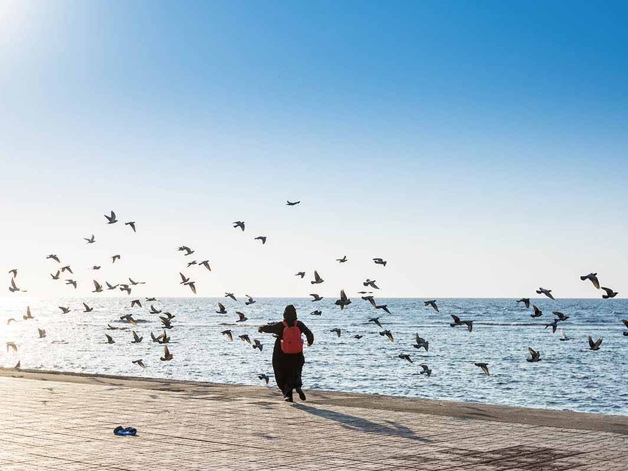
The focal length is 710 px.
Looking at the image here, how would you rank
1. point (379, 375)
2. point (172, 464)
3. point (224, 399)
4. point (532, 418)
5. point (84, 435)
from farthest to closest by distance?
point (379, 375) > point (224, 399) > point (532, 418) > point (84, 435) > point (172, 464)

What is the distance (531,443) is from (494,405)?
4107 millimetres

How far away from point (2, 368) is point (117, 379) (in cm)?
479

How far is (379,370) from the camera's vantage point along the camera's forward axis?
3491cm

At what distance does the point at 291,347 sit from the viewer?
13145 mm

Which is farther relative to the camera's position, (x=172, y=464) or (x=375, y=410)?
(x=375, y=410)

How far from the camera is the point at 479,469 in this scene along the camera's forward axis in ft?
23.5

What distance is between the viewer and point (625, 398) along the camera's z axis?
26638 mm

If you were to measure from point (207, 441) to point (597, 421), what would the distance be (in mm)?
5993

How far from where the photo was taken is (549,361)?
140 ft

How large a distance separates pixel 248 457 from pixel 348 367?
95.4 ft

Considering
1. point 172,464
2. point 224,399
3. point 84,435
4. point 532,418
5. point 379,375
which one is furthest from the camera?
point 379,375

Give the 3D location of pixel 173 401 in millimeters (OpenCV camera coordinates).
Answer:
(-2530, 3005, 12786)

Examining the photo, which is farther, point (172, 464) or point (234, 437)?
point (234, 437)

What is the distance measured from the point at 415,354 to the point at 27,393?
118 feet

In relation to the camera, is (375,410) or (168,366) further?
(168,366)

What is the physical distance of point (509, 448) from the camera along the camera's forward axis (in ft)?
27.5

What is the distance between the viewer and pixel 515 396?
88.8ft

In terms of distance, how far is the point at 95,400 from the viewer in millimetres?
12624

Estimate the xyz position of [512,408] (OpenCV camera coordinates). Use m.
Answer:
(3.48, 3.02, 12.43)

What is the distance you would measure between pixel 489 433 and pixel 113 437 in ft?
16.2

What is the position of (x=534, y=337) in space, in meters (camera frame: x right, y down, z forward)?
(21.62, 10.02, 69.73)

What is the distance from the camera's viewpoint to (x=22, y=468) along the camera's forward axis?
6.96 m
